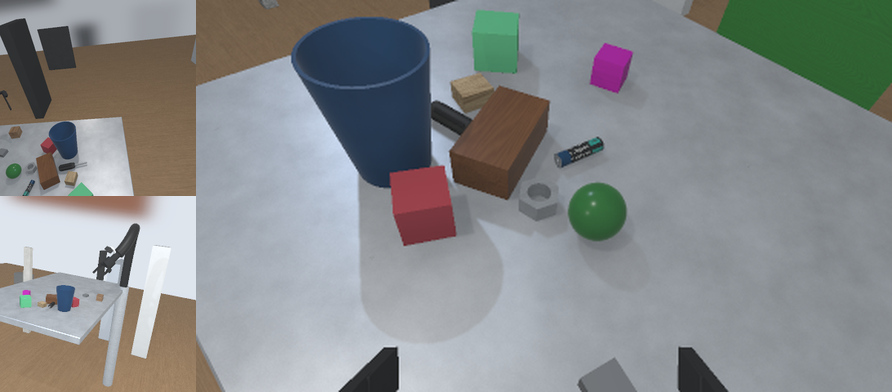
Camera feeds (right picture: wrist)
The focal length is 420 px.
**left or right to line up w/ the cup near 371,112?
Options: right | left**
left

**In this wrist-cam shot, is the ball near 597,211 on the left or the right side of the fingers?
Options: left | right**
right

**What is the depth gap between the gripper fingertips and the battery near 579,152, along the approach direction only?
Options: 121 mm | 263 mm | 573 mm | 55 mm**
263 mm

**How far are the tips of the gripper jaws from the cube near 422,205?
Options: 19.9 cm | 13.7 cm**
19.9 cm

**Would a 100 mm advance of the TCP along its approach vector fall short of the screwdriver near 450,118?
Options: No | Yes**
Yes

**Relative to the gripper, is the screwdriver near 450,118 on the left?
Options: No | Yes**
Yes

